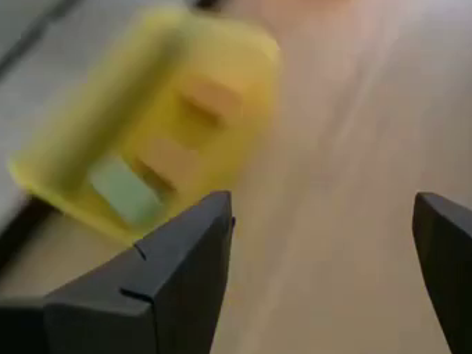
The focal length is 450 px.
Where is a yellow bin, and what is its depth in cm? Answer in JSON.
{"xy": [146, 142], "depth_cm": 37.8}
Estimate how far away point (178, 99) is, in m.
0.401
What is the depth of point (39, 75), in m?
1.658
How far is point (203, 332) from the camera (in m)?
0.084
